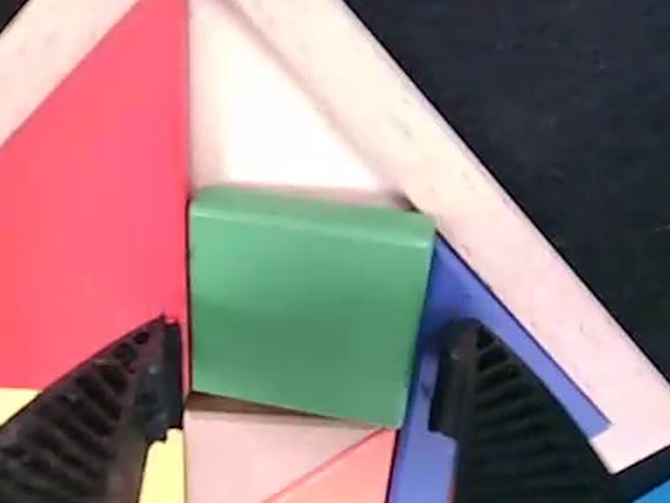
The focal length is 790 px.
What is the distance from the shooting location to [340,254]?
0.121 metres

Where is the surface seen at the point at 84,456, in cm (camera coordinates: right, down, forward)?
(-3.1, 2.5, 9.5)

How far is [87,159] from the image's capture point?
0.382ft

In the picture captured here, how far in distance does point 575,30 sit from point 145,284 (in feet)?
0.250

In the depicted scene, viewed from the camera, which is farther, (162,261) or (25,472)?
(162,261)

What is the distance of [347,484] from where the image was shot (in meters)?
0.155

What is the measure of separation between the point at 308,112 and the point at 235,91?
12 mm

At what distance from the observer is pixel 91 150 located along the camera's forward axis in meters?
0.116

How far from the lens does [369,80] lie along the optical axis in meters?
0.116

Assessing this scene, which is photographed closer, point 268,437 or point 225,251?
point 225,251

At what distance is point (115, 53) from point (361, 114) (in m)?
0.037

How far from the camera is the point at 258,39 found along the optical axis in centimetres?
11.3

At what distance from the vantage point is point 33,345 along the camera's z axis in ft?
0.438

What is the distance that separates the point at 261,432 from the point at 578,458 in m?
0.064

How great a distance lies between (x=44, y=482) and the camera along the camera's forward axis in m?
0.091

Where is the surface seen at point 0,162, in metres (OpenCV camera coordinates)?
(-0.051, -0.014, 0.116)

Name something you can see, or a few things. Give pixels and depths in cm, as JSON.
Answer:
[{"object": "green square", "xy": [307, 286], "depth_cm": 12.5}, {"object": "tray", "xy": [329, 67], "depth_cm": 11.4}]

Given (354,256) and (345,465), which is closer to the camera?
(354,256)
